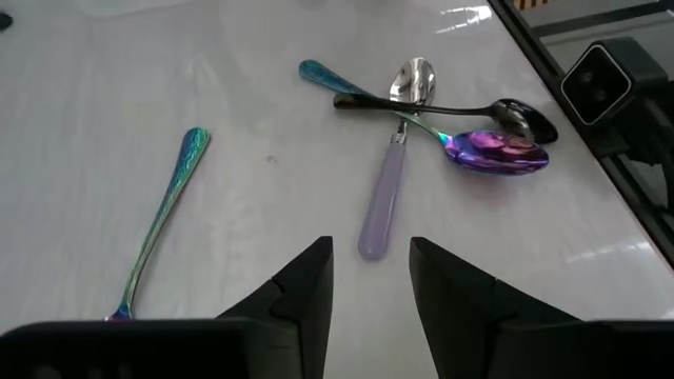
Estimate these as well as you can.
Input: Could you tell me the side and height adjustment to line the gripper up with the purple spoon seen at 495,151?
a) 9.8 centimetres to the left and 0.2 centimetres up
b) 9.8 centimetres to the right and 0.2 centimetres up
Output: b) 9.8 centimetres to the right and 0.2 centimetres up
Input: Which way and how far, horizontally and vertically, to line the fingers up with the black spoon seen at 448,107?
a) 7.9 centimetres to the left and 2.5 centimetres up
b) 7.9 centimetres to the left and 2.5 centimetres down
c) 7.9 centimetres to the right and 2.5 centimetres up
d) 7.9 centimetres to the right and 2.5 centimetres down
Output: c) 7.9 centimetres to the right and 2.5 centimetres up
Input: Determine how far the end effector tips are from the lilac-handled silver spoon seen at 387,195.
a) 14.6 centimetres
b) 29.0 centimetres
Output: a) 14.6 centimetres
Input: Determine if the end effector, advanced 44 centimetres along its pointing direction, would still be short of the black spoon seen at 448,107.
a) Yes
b) No
Output: b) No
Input: I need the approach-axis distance from the fingertips to the purple spoon seen at 495,151.
a) 13.8 centimetres
b) 22.8 centimetres
Output: a) 13.8 centimetres
